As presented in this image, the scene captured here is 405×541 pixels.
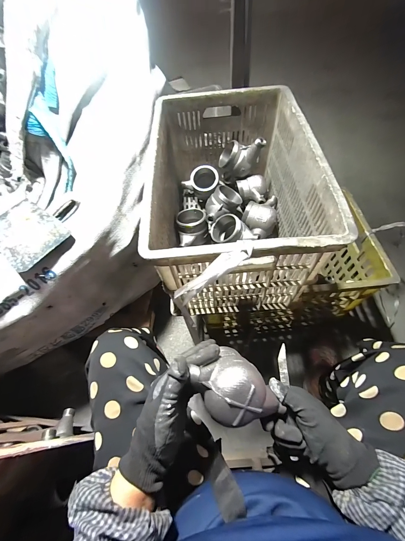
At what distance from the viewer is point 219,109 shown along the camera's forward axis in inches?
23.98

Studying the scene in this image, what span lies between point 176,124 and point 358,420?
743mm

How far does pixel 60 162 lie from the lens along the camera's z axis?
0.571 metres

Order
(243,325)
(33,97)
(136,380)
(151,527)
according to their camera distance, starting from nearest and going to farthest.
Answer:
(151,527)
(136,380)
(33,97)
(243,325)

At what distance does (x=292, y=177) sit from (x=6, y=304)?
655 millimetres

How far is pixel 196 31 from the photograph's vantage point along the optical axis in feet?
3.375

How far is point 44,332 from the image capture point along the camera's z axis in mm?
562

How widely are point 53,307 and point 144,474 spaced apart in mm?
399

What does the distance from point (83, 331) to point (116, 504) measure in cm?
47.6

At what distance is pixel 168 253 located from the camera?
0.348 m

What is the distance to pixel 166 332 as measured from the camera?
877mm

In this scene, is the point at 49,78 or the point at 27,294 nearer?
the point at 27,294

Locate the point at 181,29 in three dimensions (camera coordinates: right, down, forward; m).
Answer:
(-0.089, -1.020, 1.001)

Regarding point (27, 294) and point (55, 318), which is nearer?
point (27, 294)

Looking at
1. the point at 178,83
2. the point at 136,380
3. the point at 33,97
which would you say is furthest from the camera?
the point at 178,83

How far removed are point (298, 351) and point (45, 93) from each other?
997 millimetres

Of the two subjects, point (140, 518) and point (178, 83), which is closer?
point (140, 518)

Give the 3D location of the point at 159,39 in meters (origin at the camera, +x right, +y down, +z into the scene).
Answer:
(-0.178, -0.949, 0.972)

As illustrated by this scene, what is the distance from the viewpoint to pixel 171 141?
660 millimetres

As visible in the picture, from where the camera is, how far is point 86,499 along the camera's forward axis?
251mm

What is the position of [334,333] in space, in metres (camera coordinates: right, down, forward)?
(0.488, 0.233, 0.873)

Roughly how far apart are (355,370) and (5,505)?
598 mm

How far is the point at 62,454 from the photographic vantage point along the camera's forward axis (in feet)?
1.339
